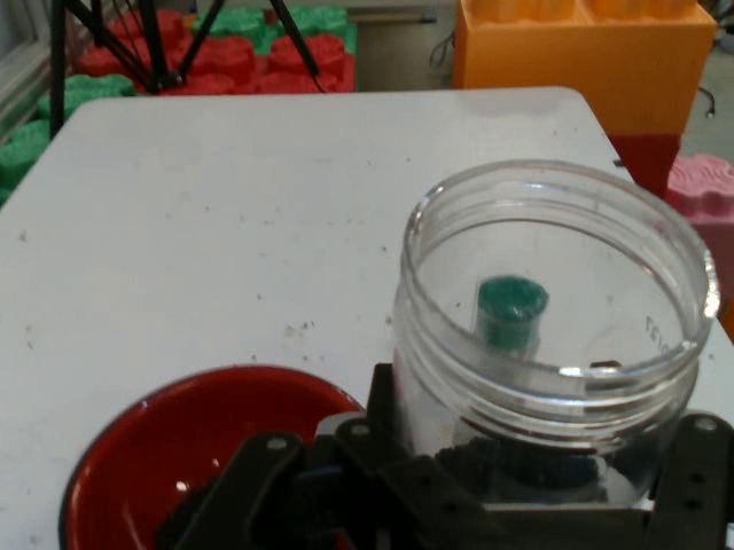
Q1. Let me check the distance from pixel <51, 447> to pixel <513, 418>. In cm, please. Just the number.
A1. 38.5

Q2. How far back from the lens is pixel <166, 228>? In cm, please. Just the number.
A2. 61.9

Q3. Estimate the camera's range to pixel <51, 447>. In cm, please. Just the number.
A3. 43.2

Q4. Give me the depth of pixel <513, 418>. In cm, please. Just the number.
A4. 12.8

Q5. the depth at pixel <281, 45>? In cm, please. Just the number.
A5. 110.1

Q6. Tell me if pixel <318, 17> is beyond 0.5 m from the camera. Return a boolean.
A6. True

